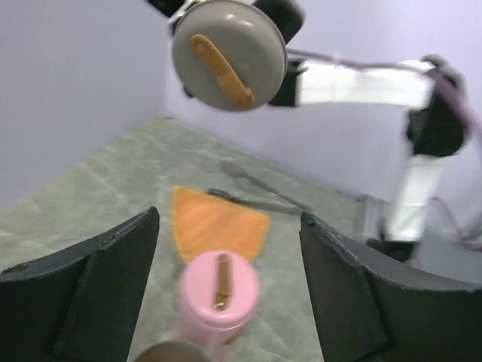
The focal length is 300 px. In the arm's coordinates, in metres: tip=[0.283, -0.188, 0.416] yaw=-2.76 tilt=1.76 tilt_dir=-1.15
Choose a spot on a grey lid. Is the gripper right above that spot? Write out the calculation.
Grey lid: at (245, 35)
Going straight down, the gripper lands: below the picture
Offset right in the picture ≈ -0.003 m
Offset up in the picture ≈ 0.152 m
Picture right, in the arm's axes = (cos(yaw), sin(yaw)) = (cos(-2.76), sin(-2.76)) = (-0.928, -0.372)
Picture up, in the arm's axes = (-sin(yaw), cos(yaw)) = (0.372, -0.928)
Move = offset right × picture right + offset up × picture up = -0.003 × (-0.928, -0.372) + 0.152 × (0.372, -0.928) = (0.059, -0.140) m
New position = tip + move = (0.283, -0.188) + (0.059, -0.140) = (0.342, -0.328) m
Distance to move = √(0.059² + (-0.140)²) = 0.152 m
Lined up (within 0.02 m)? 0.152 ≥ 0.02, so no
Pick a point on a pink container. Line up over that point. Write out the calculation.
Pink container: at (218, 283)
Going straight down, the gripper lands: below the picture
Offset right in the picture ≈ 0.026 m
Offset up in the picture ≈ 0.109 m
Picture right, in the arm's axes = (cos(yaw), sin(yaw)) = (cos(-2.76), sin(-2.76)) = (-0.928, -0.372)
Picture up, in the arm's axes = (-sin(yaw), cos(yaw)) = (0.372, -0.928)
Move = offset right × picture right + offset up × picture up = 0.026 × (-0.928, -0.372) + 0.109 × (0.372, -0.928) = (0.016, -0.111) m
New position = tip + move = (0.283, -0.188) + (0.016, -0.111) = (0.299, -0.299) m
Distance to move = √(0.016² + (-0.111)²) = 0.112 m
Already lined up (within 0.02 m)? 0.112 ≥ 0.02, so no
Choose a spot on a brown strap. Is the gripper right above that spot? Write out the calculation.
Brown strap: at (239, 94)
Going straight down, the gripper lands: below the picture
Offset right in the picture ≈ 0.004 m
Offset up in the picture ≈ 0.164 m
Picture right, in the arm's axes = (cos(yaw), sin(yaw)) = (cos(-2.76), sin(-2.76)) = (-0.928, -0.372)
Picture up, in the arm's axes = (-sin(yaw), cos(yaw)) = (0.372, -0.928)
Move = offset right × picture right + offset up × picture up = 0.004 × (-0.928, -0.372) + 0.164 × (0.372, -0.928) = (0.057, -0.154) m
New position = tip + move = (0.283, -0.188) + (0.057, -0.154) = (0.340, -0.342) m
Distance to move = √(0.057² + (-0.154)²) = 0.164 m
Lined up (within 0.02 m)? 0.164 ≥ 0.02, so no
